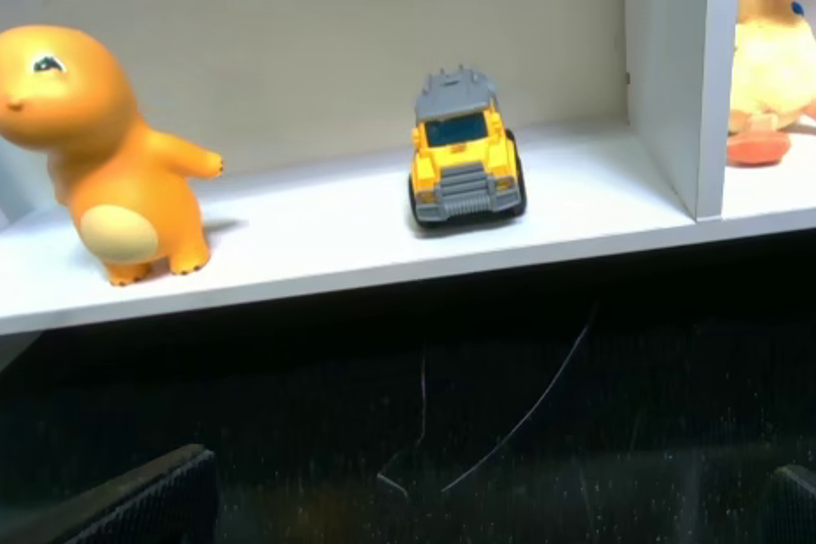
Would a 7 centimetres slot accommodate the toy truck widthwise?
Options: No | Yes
Yes
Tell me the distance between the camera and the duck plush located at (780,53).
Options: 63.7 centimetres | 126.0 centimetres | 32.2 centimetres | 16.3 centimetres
32.2 centimetres
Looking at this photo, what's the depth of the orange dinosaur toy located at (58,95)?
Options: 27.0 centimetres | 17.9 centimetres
27.0 centimetres
